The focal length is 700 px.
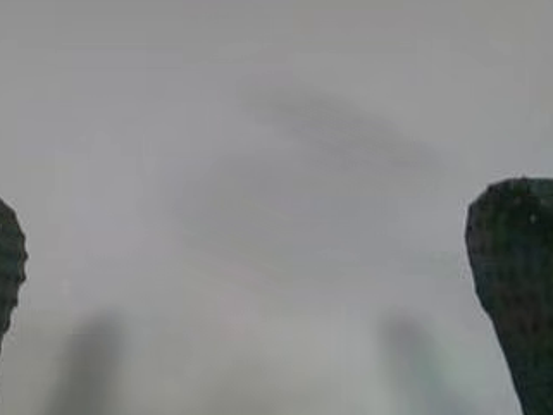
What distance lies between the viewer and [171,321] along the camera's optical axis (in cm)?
18.6

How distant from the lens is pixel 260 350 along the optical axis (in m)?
0.185

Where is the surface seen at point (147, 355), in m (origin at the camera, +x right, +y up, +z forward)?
(-0.032, -0.037, 0.175)

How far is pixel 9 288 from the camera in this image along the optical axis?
0.094m

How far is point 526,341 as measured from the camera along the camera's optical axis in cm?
9.5

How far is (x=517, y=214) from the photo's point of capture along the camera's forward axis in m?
0.096

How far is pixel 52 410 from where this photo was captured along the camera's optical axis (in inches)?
6.16

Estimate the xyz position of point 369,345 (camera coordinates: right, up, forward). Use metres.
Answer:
(0.024, -0.037, 0.196)

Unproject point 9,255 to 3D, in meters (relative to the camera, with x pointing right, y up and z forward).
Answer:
(-0.037, -0.007, 0.094)

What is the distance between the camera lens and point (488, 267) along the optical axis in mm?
107

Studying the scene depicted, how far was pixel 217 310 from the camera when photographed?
7.58 inches

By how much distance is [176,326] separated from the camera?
185 mm
